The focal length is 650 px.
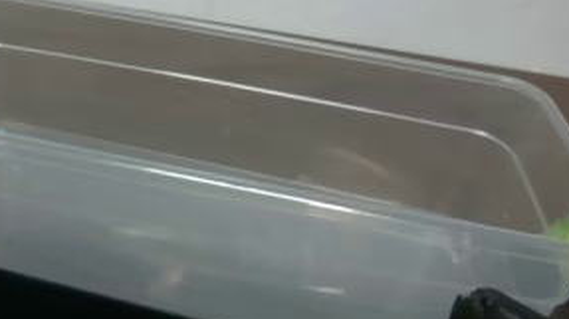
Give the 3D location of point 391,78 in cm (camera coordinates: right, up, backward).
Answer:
(5.5, 4.3, -35.1)

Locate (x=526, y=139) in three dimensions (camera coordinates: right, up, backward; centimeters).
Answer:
(11.5, 1.1, -33.8)

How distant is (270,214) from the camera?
249 mm

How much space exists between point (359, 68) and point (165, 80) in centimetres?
10.7

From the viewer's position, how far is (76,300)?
256 millimetres

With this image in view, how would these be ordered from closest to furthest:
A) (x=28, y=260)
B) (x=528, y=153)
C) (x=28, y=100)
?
(x=28, y=260) < (x=528, y=153) < (x=28, y=100)

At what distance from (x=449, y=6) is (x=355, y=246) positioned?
0.399m

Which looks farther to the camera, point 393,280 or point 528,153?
point 528,153

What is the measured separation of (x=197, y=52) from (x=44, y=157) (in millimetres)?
131

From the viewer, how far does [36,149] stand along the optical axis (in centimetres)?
24.0

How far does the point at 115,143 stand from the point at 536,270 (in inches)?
9.28

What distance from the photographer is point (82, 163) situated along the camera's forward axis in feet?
0.789

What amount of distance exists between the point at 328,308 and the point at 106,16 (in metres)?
0.189

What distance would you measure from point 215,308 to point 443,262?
97 mm

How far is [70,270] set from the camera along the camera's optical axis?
0.914 feet

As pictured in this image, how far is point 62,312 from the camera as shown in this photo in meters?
0.259

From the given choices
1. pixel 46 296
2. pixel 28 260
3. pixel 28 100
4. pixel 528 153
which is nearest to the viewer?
pixel 46 296

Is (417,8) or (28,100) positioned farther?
(417,8)

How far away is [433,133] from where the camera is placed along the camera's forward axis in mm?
366

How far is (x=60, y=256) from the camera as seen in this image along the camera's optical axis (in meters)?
0.274

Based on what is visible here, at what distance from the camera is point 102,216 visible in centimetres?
25.8

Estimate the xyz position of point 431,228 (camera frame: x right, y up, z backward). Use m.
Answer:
(0.052, -0.025, -0.250)
